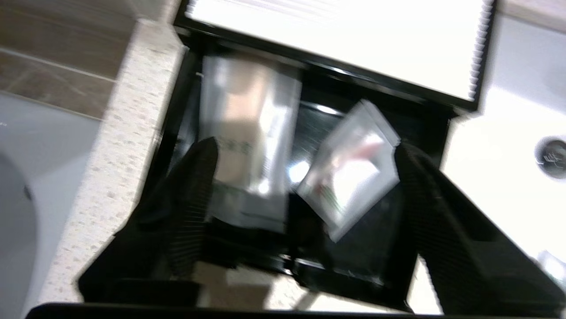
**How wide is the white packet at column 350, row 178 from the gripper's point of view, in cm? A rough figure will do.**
9 centimeters.

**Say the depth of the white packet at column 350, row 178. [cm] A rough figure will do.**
22 centimeters.

